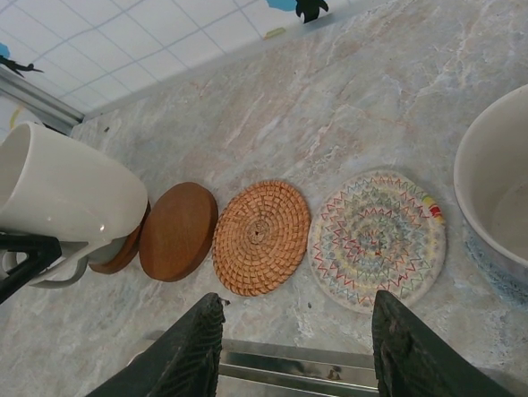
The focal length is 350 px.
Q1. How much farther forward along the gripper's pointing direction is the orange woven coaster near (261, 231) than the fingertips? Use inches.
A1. 7.7 in

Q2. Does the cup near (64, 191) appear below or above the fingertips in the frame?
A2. above

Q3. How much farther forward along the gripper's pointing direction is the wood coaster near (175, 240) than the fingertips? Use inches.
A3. 9.1 in

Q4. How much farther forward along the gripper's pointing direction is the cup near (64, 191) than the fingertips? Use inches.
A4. 5.8 in

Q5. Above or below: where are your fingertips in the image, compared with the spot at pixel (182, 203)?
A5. below

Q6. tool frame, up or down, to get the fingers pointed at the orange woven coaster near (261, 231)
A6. down

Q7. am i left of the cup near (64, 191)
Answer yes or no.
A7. no

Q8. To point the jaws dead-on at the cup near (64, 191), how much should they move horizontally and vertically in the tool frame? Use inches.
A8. left 6.5 in; down 1.6 in

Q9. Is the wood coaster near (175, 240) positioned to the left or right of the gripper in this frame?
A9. left

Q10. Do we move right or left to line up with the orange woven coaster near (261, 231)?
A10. left

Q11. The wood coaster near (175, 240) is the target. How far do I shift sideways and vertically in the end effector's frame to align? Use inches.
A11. left 4.9 in; down 5.6 in

